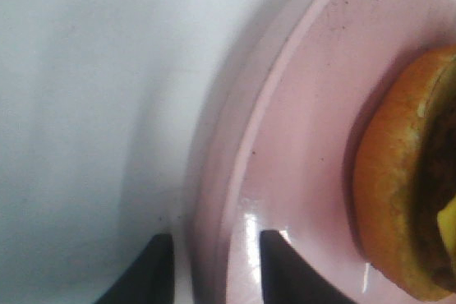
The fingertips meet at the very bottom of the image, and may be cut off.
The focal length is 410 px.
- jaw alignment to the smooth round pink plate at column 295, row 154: Right by 0.025 m; up by 0.027 m.
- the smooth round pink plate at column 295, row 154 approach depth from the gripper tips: 0.038 m.
